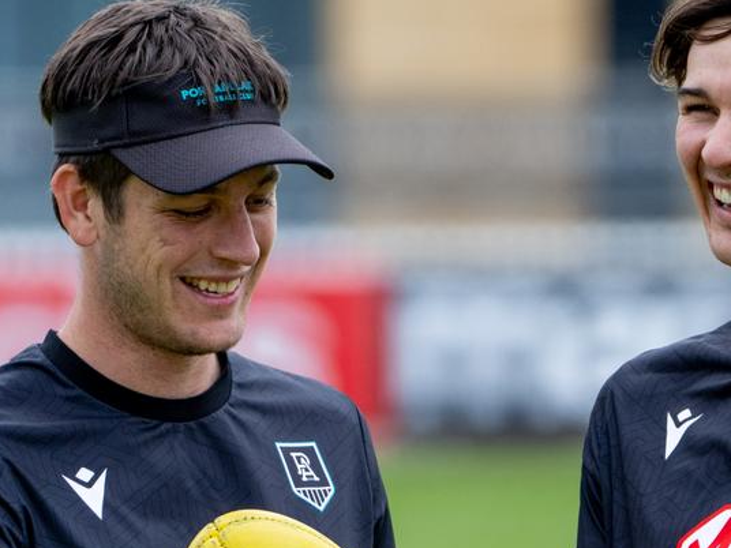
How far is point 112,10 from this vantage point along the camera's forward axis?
8798 millimetres

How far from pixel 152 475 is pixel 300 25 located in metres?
60.9

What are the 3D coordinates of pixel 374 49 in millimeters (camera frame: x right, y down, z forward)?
(113, -2853, 65891)

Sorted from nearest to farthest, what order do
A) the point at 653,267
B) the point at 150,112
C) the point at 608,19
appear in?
the point at 150,112 → the point at 653,267 → the point at 608,19

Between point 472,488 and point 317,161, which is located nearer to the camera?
point 317,161

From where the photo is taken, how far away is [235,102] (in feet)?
28.3

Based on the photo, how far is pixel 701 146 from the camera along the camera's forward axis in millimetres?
8305

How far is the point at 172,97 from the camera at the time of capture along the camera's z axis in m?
8.49

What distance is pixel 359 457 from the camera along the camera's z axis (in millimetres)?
9273

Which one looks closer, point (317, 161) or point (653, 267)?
point (317, 161)

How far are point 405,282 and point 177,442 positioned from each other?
37988 mm

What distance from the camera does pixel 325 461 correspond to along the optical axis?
9.09m

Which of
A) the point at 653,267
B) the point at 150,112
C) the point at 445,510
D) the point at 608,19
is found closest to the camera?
the point at 150,112

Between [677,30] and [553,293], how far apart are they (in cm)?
3825

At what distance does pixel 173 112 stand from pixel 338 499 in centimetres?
88

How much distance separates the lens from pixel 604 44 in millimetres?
65559

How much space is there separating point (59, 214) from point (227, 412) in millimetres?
453

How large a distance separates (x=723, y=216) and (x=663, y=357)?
52cm

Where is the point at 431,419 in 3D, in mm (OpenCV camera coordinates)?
(603, 1324, 47174)

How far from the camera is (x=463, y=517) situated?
37.0 meters

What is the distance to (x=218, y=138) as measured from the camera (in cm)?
850

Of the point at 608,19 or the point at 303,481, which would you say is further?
the point at 608,19

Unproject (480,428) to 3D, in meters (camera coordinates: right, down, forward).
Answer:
(1.05, 1.41, 47.25)
